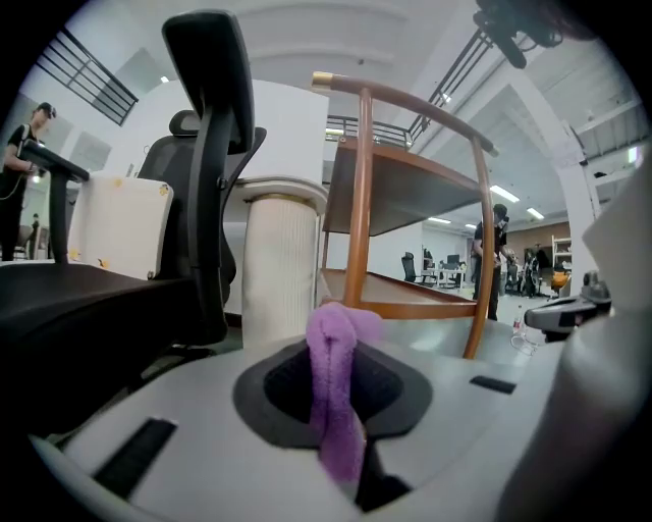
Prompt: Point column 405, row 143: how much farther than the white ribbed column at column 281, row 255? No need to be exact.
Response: Something like 84 inches.

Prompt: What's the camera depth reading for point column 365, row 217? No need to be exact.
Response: It's roughly 6 inches from the lens.

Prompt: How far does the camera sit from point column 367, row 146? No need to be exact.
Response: 6 inches from the camera.

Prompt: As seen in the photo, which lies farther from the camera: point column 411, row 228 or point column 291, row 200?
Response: Point column 411, row 228 is deeper.

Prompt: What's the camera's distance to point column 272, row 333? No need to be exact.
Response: 18 inches.

